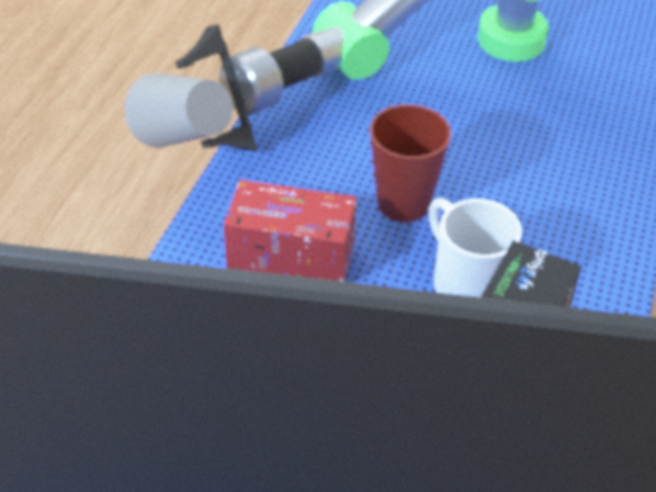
Which sits in front relative to the camera, the box at (289, 232) or pixel (379, 21)?
The box at (289, 232).

Range to the mug at (472, 235)?
~1166 millimetres.

Could you estimate how far pixel (278, 245) is from the camera?
~1127 millimetres.

Does the camera see pixel (36, 233) at a greater distance than the cup at (407, 176)? (yes/no)
Yes.

If you measured straight from the cup at (407, 176) to pixel (278, 245) with a ruler, what would you get?
~155 millimetres.

